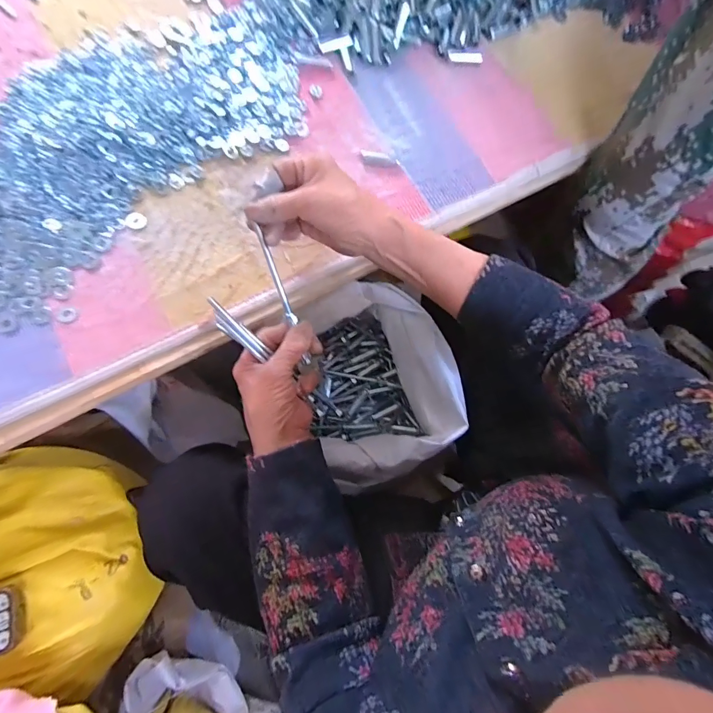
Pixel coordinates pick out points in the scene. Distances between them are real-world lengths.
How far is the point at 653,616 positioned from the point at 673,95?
487 millimetres

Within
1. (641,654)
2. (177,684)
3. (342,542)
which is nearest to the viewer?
(641,654)

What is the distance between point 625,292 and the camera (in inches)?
34.72

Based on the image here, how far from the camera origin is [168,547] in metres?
0.381

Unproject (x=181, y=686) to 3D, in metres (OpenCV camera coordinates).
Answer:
(-0.208, 0.392, 0.466)

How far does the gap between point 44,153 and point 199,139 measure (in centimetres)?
15.9

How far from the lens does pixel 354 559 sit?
381 millimetres

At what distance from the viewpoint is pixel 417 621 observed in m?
0.304

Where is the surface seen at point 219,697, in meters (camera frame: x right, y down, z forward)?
(-0.173, 0.431, 0.496)

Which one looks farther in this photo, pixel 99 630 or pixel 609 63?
pixel 609 63

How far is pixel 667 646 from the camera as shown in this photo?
176 millimetres

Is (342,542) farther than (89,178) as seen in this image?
No

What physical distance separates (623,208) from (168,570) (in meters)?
0.628

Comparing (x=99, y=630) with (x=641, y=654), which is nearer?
(x=641, y=654)

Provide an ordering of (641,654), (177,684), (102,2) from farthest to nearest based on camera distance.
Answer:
(102,2) → (177,684) → (641,654)

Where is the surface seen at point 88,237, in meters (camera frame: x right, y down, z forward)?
(-0.285, -0.127, 0.417)

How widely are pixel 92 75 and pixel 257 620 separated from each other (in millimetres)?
624

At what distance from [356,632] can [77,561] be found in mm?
302

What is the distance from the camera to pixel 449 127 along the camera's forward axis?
469 mm

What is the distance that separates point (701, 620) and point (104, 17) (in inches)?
31.64

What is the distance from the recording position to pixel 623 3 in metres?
0.526

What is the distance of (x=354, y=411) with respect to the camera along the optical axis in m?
0.588

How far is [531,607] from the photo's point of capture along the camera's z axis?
0.241 metres
